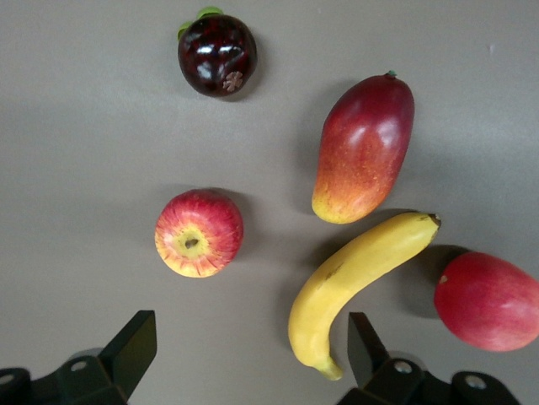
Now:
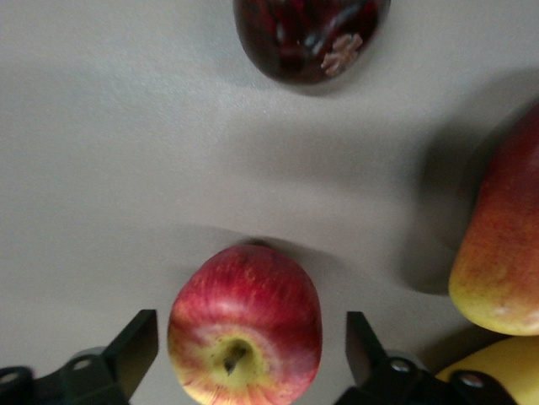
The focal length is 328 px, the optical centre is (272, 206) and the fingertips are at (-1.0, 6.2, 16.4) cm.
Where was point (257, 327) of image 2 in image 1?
[200, 220]
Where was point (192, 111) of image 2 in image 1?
[163, 114]
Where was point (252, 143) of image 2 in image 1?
[199, 131]
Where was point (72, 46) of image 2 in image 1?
[90, 80]
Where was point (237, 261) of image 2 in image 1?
[190, 192]
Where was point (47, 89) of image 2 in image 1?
[74, 106]
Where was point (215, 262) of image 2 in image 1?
[178, 194]
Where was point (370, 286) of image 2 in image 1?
[275, 212]
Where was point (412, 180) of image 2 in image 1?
[291, 147]
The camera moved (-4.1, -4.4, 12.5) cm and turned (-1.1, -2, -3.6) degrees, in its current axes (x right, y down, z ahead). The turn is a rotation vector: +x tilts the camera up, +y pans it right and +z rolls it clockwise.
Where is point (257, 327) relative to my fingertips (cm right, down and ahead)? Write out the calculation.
Match in image 1: (200, 220)
Lens distortion: small
Corrected for the turn = (200, 220) rotated by (1.1, 2, 3.6) degrees = (211, 209)
Disparity in y = 209 - 327 = -118 px
Pixels from centre = 209 - 206 = 3 px
Depth = (focal length × move down - pixels from centre × move ahead) / disparity = (328 × (-4.4) - 3 × 12.5) / (-118) = (-1443.2 - 37.5) / (-118) = -1480.7 / (-118) = 12.5 cm
Right of the camera = (x - centre x) × depth / focal length = (257 - 272) × 12.5 / 328 = -0.6 cm
Down from the camera = (y - centre y) × depth / focal length = (327 - 206) × 12.5 / 328 = 4.6 cm
From the fingertips = (right, down, depth) - fingertips = (-0.6, 4.6, 12.5) - (-1.0, 6.2, 16.4) = (0.4, -1.6, -3.9) cm
If I closed now, would that point be between the fingertips? no
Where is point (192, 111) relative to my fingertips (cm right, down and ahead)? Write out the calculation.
Match in image 1: (163, 114)
Lens distortion: small
Corrected for the turn = (163, 114) rotated by (1.1, 2, 3.6) degrees = (181, 102)
Disparity in x = 181 - 192 = -11 px
Pixels from centre = 181 - 272 = -91 px
Depth = (focal length × move right - pixels from centre × move ahead) / disparity = (328 × (-4.1) - (-91) × 12.5) / (-11) = (-1344.8 - (-1137.5)) / (-11) = -207.3 / (-11) = 18.8 cm
Right of the camera = (x - centre x) × depth / focal length = (192 - 272) × 18.8 / 328 = -4.6 cm
Down from the camera = (y - centre y) × depth / focal length = (111 - 206) × 18.8 / 328 = -5.4 cm
From the fingertips = (right, down, depth) - fingertips = (-4.6, -5.4, 18.8) - (-1.0, 6.2, 16.4) = (-3.6, -11.6, 2.4) cm
If I closed now, would that point be between the fingertips? no
